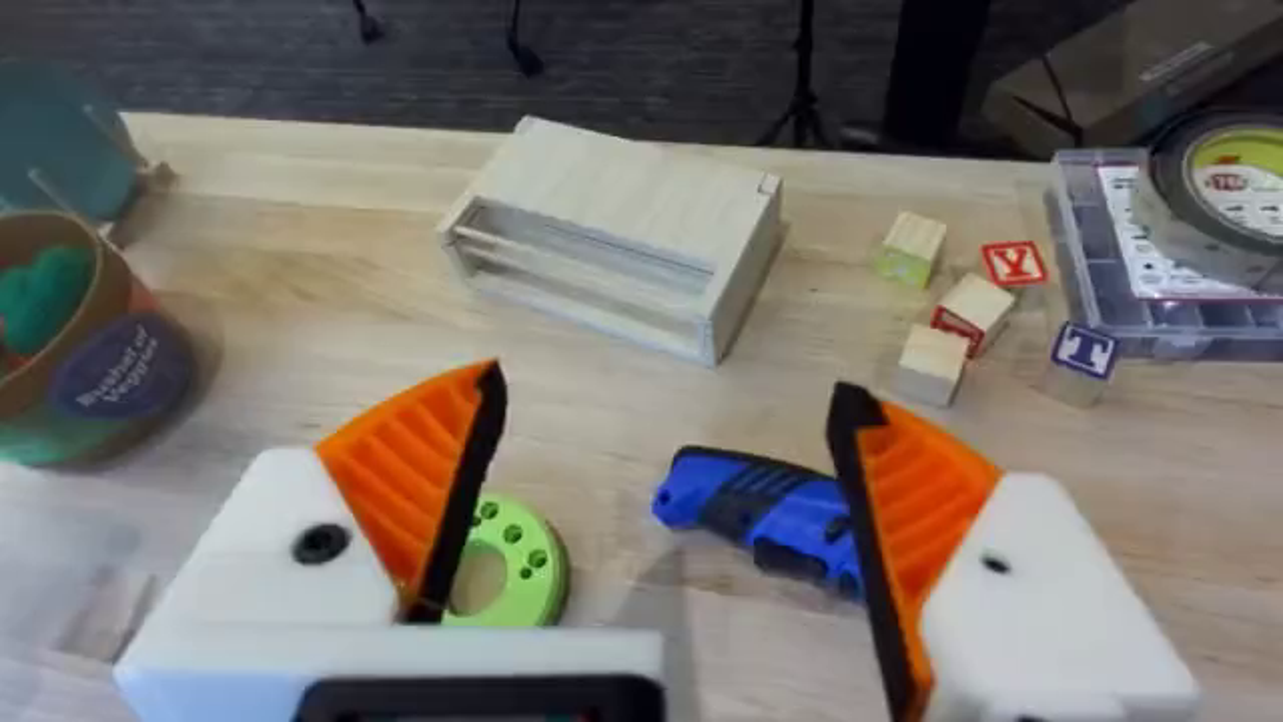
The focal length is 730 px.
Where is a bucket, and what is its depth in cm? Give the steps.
Location: (91, 394)
Endpoints: (97, 235), (97, 460)
Span in pixels = 460 − 235 = 225 px
Real span ≈ 13.4 cm
Distance = focal length × real span ÷ span in pixels = 730 × 13.4 ÷ 225 = 43.5 cm
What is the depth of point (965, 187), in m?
0.483
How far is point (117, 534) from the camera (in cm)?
42.3
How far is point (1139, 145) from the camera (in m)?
1.690
